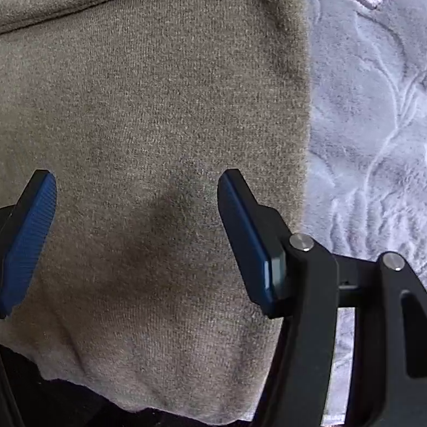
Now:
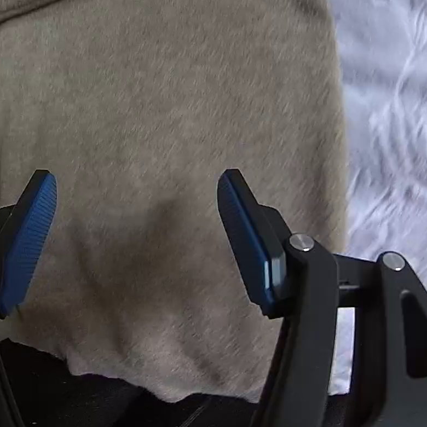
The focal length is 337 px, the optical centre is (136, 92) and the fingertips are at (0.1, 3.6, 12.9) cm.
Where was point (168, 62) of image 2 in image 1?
[130, 114]
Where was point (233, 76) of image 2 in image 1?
[193, 140]
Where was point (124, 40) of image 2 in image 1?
[89, 81]
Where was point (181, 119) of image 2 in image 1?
[135, 179]
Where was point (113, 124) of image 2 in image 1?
[72, 172]
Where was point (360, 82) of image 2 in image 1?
[329, 160]
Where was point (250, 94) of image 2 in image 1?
[207, 163]
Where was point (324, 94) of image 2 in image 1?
[285, 174]
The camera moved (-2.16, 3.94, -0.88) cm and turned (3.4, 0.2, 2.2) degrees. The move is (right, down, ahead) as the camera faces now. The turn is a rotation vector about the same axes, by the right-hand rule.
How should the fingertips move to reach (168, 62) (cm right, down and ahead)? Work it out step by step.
In image 1: (130, 114)
Lens distortion: small
With the camera's turn undone = (130, 114) rotated by (-3.4, -0.2, -2.2) degrees = (130, 134)
Disparity in y = 134 − 62 = 72 px
Pixels from centre = 134 − 92 = 42 px
Depth = (focal length × move down − pixels from centre × move ahead) / disparity = (337 × 3.94 − 42 × (-0.88)) / 72 = (1327.78 − (-36.96)) / 72 = 1364.74 / 72 = 19.0 cm
Right of the camera = (x − centre x) × depth / focal length = (168 − 136) × 19.0 / 337 = 1.8 cm
Down from the camera = (y − centre y) × depth / focal length = (62 − 92) × 19.0 / 337 = -1.7 cm
From the fingertips = (right, down, depth) − fingertips = (1.8, -1.7, 19.0) − (0.1, 3.6, 12.9) = (1.7, -5.3, 6.1) cm
Would the fingertips close on that exact spot? no
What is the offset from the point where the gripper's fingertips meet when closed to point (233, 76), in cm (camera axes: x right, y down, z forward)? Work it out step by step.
In image 1: (193, 140)
Lens distortion: small
With the camera's turn undone = (193, 140) rotated by (-3.4, -0.2, -2.2) degrees = (195, 158)
Disparity in y = 158 − 76 = 82 px
Pixels from centre = 158 − 92 = 66 px
Depth = (focal length × move down − pixels from centre × move ahead) / disparity = (337 × 3.94 − 66 × (-0.88)) / 82 = (1327.78 − (-58.08)) / 82 = 1385.86 / 82 = 16.9 cm
Right of the camera ≈ 5.1 cm
Down from the camera ≈ -0.8 cm
From the fingertips = (right, down, depth) − fingertips = (5.1, -0.8, 16.9) − (0.1, 3.6, 12.9) = (5.0, -4.4, 4.0) cm
Would the fingertips close on that exact spot? no
